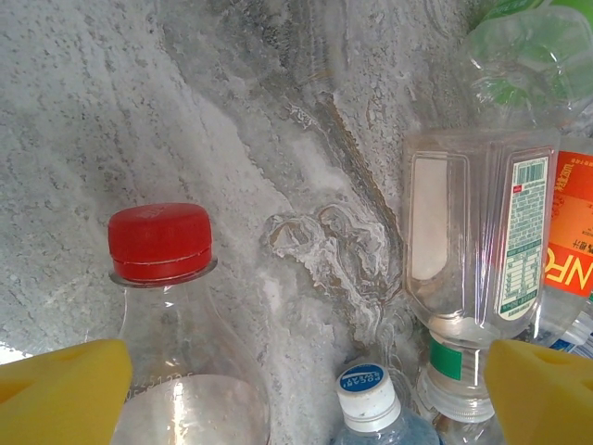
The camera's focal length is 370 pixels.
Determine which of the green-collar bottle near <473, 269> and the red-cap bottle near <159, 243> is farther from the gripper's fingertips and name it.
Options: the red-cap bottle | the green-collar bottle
the green-collar bottle
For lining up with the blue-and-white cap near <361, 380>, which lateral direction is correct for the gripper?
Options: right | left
right
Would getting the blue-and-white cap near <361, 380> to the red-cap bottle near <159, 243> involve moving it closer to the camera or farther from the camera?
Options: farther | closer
closer
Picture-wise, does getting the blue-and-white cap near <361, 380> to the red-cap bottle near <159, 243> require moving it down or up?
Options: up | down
up
